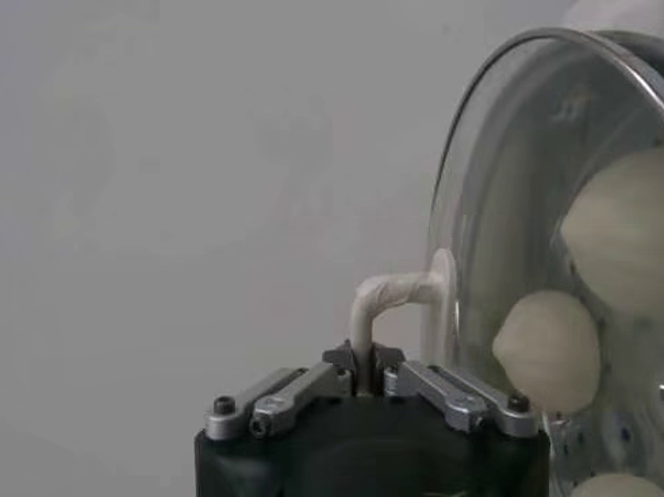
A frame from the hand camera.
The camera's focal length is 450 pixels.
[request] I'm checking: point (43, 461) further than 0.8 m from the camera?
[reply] No.
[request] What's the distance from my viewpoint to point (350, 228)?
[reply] About 0.491 m.
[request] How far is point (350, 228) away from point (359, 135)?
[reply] About 0.102 m.
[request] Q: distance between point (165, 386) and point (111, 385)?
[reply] About 0.059 m.
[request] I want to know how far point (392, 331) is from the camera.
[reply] About 0.500 m.
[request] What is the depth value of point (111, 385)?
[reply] About 0.488 m.
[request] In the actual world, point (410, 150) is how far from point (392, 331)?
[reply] About 0.202 m.
